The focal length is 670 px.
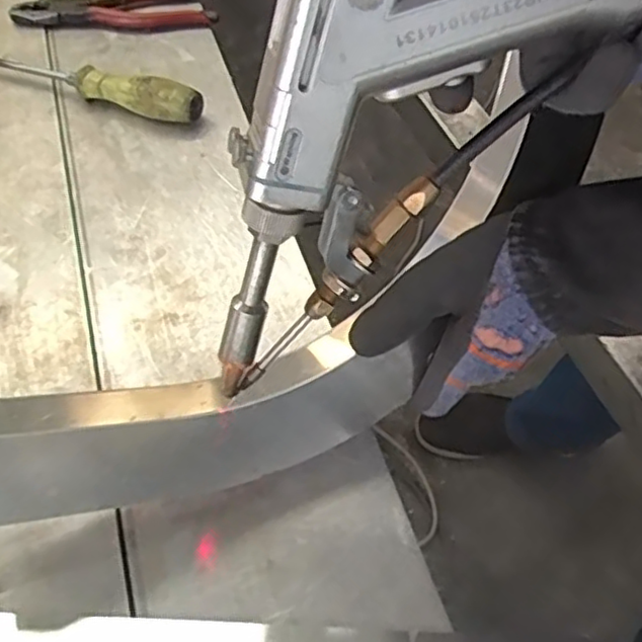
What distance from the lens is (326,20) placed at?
0.736 ft

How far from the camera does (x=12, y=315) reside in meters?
0.445

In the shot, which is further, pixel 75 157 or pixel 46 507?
pixel 75 157

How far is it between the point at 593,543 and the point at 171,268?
0.851 m

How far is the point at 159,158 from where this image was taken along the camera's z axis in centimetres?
52.2

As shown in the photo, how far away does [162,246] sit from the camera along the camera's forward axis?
1.565ft

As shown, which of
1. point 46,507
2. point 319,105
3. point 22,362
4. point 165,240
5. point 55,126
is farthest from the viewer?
point 55,126

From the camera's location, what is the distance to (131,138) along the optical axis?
533mm

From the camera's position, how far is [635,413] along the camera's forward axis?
57.3 centimetres

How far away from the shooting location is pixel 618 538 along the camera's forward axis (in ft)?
3.424

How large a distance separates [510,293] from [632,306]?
0.186 ft

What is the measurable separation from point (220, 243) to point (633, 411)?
374 mm

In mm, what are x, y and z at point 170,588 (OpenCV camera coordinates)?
(-77, 136, 360)

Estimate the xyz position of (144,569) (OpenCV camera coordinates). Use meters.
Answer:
(-0.093, 0.128, 0.365)

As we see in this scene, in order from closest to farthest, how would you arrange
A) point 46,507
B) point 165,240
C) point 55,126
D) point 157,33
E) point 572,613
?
point 46,507, point 165,240, point 55,126, point 157,33, point 572,613

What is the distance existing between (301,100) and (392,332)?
15.3 centimetres

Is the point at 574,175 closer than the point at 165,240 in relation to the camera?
Yes

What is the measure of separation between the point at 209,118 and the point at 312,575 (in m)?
0.363

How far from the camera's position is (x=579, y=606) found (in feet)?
3.229

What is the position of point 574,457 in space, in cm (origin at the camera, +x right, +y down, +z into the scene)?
(40.5, 21.2, 109.6)

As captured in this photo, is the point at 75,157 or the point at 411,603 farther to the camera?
the point at 75,157

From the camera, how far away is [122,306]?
44.9 centimetres

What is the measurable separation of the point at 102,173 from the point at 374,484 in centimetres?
31.3
